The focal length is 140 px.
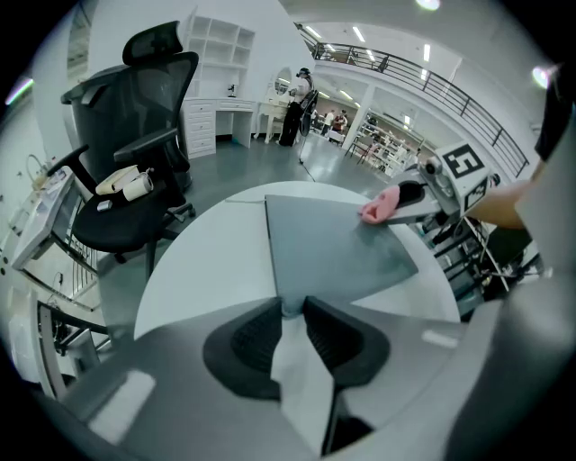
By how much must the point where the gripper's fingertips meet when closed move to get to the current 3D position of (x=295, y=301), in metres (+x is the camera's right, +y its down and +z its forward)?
(-0.004, 0.016, 0.008)

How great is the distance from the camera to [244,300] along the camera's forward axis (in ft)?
0.339

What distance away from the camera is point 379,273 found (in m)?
0.149

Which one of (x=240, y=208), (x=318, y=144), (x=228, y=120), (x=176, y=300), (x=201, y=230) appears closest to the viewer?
(x=176, y=300)

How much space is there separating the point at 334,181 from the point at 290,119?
1.699 meters

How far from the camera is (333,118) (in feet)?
13.546

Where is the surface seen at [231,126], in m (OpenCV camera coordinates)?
(-1.131, -1.924, 2.083)

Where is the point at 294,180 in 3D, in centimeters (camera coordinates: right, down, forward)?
(4.2, -64.0, 175.8)

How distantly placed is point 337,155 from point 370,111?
253.0cm

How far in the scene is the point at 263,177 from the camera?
158.9 cm

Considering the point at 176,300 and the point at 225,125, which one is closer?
the point at 176,300

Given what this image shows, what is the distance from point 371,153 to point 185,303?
5.029 meters

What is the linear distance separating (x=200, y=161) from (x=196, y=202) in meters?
0.865

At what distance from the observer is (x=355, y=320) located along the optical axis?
0.206ft

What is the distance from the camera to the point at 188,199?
1.039 m

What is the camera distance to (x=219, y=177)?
1357mm

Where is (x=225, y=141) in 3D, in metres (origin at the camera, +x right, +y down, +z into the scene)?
(-1.226, -1.604, 2.116)

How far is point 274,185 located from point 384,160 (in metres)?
5.103

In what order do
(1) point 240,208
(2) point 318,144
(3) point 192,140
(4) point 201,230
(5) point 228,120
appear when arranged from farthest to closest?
(2) point 318,144 → (5) point 228,120 → (3) point 192,140 → (1) point 240,208 → (4) point 201,230

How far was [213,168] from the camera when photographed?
145.1 cm

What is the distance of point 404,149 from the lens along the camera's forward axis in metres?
3.306

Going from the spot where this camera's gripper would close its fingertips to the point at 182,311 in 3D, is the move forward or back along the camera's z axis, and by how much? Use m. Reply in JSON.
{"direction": "back", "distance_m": 0.026}

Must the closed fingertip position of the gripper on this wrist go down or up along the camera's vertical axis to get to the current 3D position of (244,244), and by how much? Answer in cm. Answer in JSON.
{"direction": "up", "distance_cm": 3.6}

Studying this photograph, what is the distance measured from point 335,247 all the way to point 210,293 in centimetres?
13.6

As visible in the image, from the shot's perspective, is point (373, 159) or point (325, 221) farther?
point (373, 159)

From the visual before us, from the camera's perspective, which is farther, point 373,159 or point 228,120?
point 373,159

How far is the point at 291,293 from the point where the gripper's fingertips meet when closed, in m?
0.017
